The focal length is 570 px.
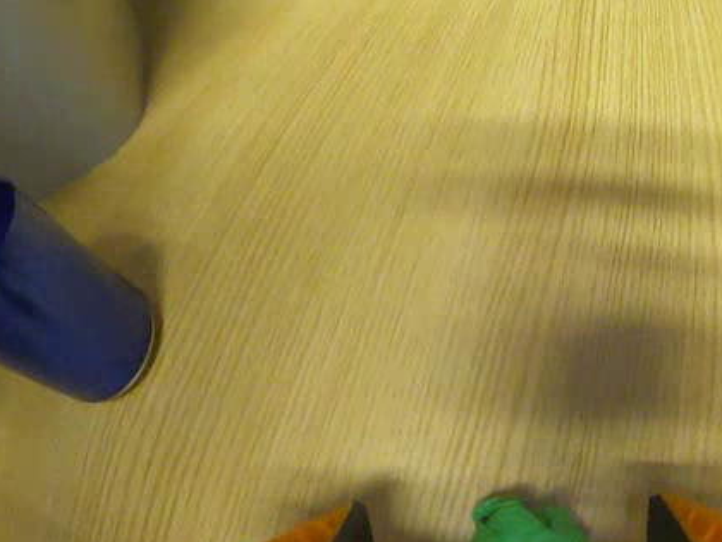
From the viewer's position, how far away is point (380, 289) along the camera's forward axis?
0.20m

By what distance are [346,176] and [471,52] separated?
0.342 feet

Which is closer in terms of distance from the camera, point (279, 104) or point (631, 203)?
point (631, 203)

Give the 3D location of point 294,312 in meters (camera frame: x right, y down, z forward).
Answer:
(-0.025, 0.017, 0.209)

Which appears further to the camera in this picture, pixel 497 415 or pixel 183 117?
pixel 183 117

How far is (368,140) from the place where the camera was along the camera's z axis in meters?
0.25

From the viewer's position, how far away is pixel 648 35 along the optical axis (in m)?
0.24

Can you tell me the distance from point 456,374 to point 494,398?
0.02 metres

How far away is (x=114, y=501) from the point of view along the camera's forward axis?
18.9 cm

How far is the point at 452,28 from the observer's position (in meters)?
0.28

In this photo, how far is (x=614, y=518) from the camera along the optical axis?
141mm

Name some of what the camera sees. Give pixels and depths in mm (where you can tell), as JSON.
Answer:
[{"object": "green crumpled paper ball", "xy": [528, 539]}, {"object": "blue pop can", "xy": [19, 288]}, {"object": "wooden desk", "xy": [624, 191], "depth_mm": 197}]

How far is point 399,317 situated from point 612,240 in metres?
0.08

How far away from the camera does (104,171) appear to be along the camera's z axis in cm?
29.3

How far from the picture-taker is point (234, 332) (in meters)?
0.21

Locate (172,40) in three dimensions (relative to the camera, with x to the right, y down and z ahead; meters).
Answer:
(-0.145, -0.184, 0.360)

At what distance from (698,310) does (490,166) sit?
0.344ft
